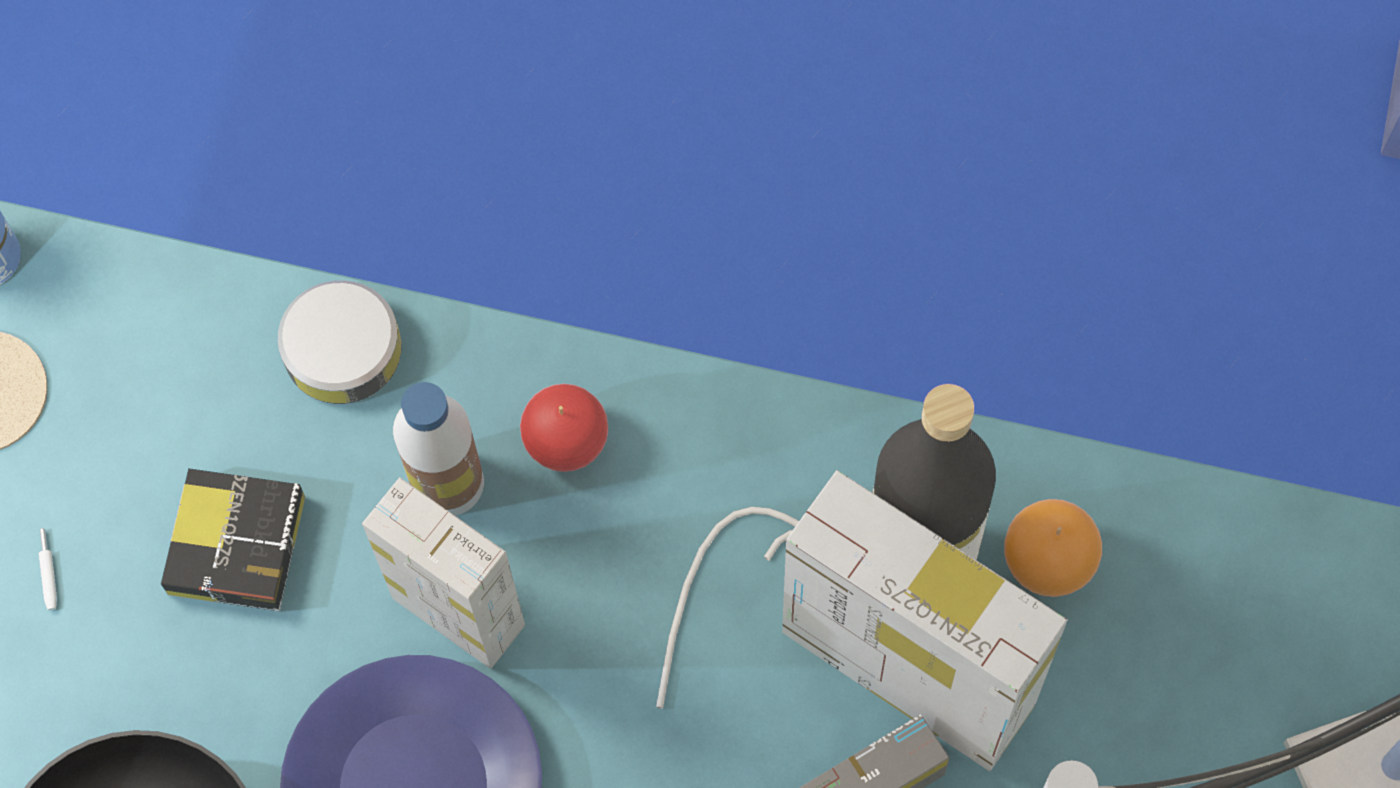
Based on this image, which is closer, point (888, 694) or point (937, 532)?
point (937, 532)

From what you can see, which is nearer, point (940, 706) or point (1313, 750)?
point (1313, 750)

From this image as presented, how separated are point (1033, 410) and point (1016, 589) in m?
1.120

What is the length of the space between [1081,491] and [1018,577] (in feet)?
0.311

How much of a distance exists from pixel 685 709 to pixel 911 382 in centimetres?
98.7

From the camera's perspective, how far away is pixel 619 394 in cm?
193.9

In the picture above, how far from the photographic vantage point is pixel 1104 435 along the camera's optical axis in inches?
108.75

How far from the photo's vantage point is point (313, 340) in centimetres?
192.0

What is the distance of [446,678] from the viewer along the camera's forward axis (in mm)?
1849

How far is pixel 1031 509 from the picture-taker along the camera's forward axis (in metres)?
1.849

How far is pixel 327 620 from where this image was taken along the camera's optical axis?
188.1 centimetres

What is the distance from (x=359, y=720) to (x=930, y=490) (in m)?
0.442

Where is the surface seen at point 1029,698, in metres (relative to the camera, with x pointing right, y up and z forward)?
(0.214, -0.198, 1.762)

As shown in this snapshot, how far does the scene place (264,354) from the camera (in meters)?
1.955

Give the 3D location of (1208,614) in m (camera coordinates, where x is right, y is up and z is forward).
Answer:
(0.351, -0.152, 1.873)

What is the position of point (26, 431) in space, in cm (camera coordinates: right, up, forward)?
(-48.0, -2.7, 193.2)

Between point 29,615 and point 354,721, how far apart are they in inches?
9.63

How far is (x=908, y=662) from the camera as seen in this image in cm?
174.0

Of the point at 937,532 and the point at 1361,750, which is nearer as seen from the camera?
the point at 937,532

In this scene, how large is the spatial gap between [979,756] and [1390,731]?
278 millimetres

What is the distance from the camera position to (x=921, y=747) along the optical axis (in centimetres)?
179.1
